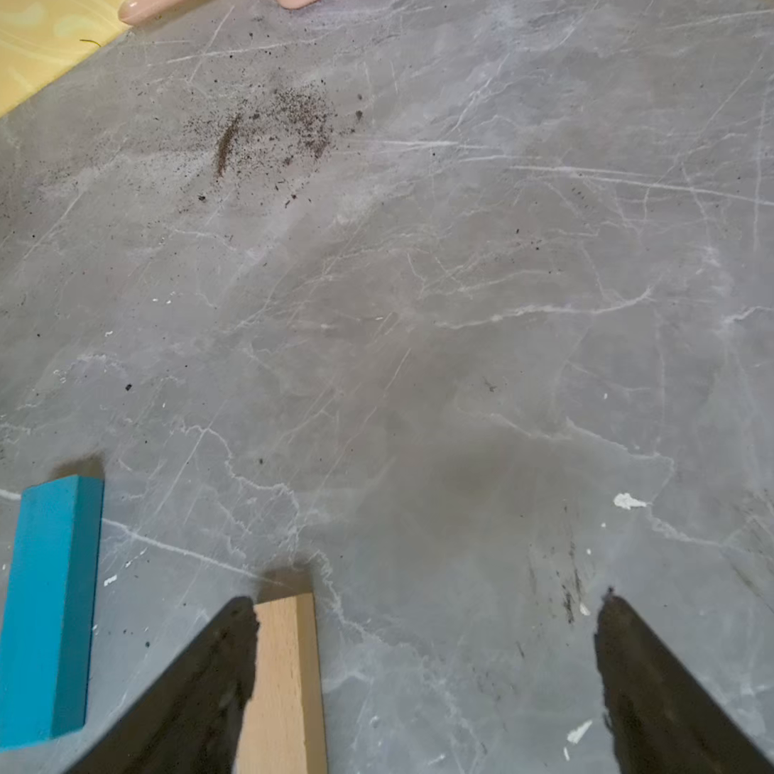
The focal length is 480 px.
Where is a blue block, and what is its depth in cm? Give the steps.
Position in the image: (38, 707)
Edges: (5, 609), (92, 622)
Span in pixels = √((92 - 5)² + (622 - 609)²) = 88 px
True span ≈ 3.5 cm
Distance from the camera = focal length · true span / span in pixels = 480 · 3.5 / 88 = 19.1 cm
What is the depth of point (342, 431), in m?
0.201
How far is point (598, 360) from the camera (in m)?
0.186
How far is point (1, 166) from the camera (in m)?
0.333
